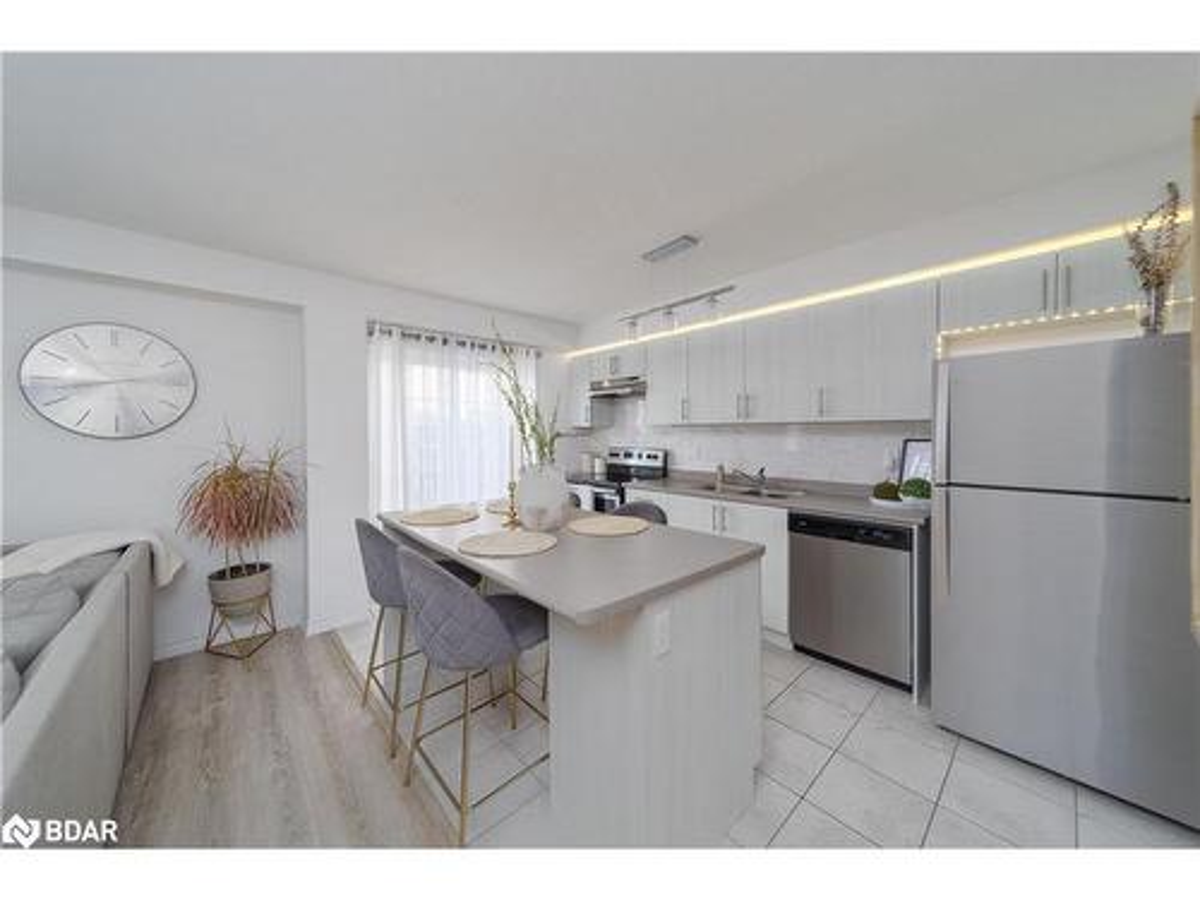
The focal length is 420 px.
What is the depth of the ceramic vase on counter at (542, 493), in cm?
178.3
